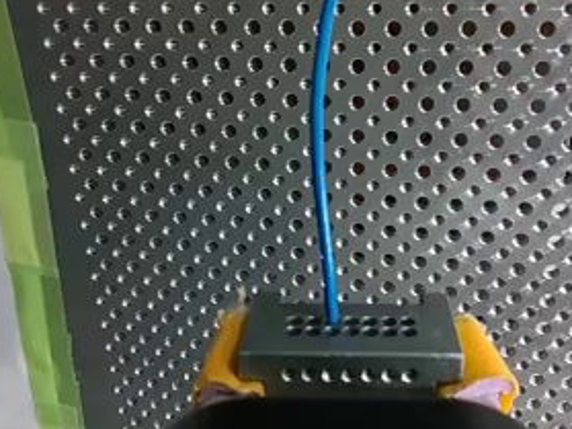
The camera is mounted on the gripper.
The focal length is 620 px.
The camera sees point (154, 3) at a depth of 14.6 inches.
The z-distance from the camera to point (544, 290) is 14.5 inches.
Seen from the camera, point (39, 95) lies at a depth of 16.3 inches.
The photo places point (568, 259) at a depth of 14.1 inches.
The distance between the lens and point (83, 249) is 17.8 inches.
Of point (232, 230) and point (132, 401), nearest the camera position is point (232, 230).
